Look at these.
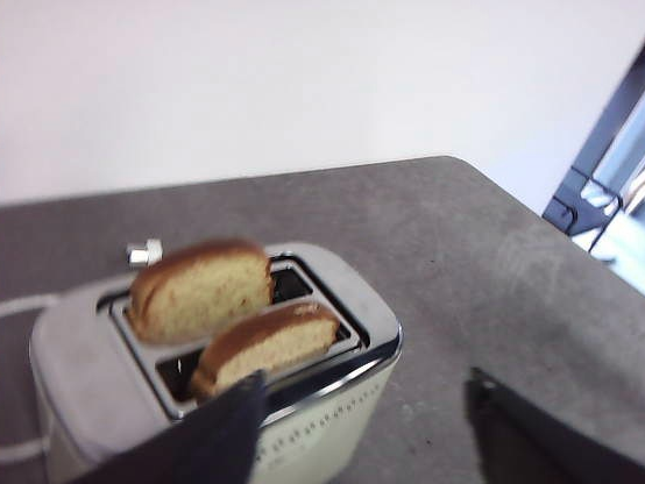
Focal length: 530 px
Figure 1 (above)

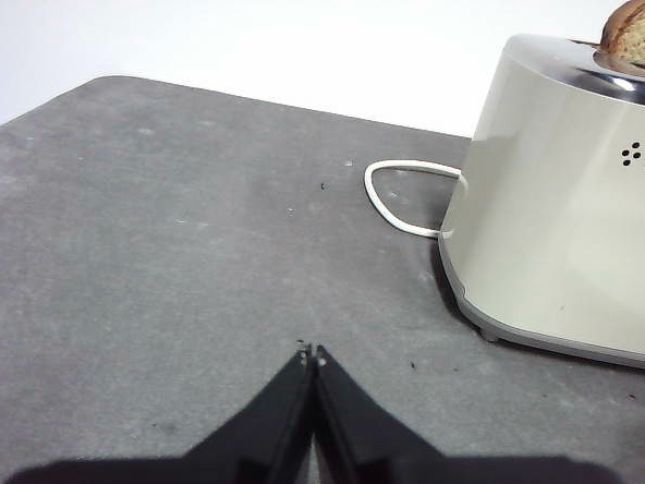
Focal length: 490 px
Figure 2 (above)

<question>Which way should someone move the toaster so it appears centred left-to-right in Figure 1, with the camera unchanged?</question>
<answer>right</answer>
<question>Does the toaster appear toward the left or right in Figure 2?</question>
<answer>right</answer>
